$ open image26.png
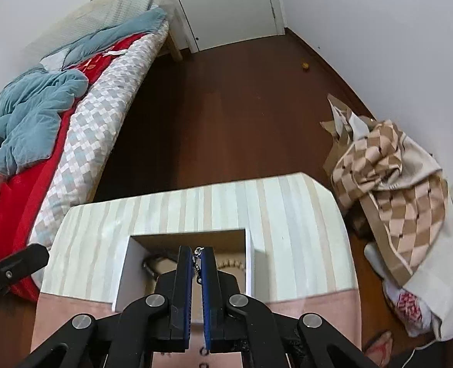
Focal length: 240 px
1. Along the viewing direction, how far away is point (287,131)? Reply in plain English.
From the viewpoint of this photo, point (287,131) is 112.1 centimeters away.
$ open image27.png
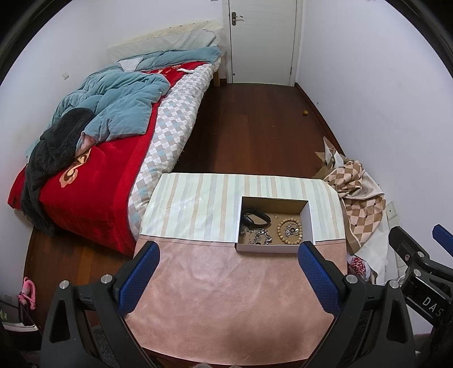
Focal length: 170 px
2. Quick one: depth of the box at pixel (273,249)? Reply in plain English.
The box at pixel (273,249) sits 37.6 centimeters from the camera.
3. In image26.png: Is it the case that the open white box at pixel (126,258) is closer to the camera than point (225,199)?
Yep.
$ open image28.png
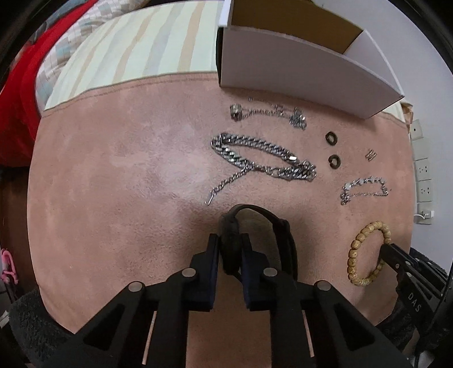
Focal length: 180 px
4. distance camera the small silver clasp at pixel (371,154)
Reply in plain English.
The range from the camera to the small silver clasp at pixel (371,154) is 14.8 centimeters.
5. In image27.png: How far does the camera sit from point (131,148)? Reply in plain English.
In camera coordinates, point (131,148) has a depth of 57.3 centimeters.
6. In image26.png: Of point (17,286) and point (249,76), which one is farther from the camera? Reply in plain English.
Comparing how far point (249,76) and point (17,286) are from the camera, the farther is point (249,76).
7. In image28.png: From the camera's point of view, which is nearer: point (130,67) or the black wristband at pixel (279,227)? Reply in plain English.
Measured from the camera, the closer of point (130,67) and the black wristband at pixel (279,227) is the black wristband at pixel (279,227).
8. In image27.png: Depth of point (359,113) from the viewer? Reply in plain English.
The range from the camera to point (359,113) is 83.0 centimeters.
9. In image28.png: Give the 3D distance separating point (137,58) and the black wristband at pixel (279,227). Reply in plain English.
Point (137,58) and the black wristband at pixel (279,227) are 23.3 centimeters apart.
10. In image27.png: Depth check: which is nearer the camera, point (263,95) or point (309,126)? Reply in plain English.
Comparing point (263,95) with point (309,126), the nearer to the camera is point (309,126).
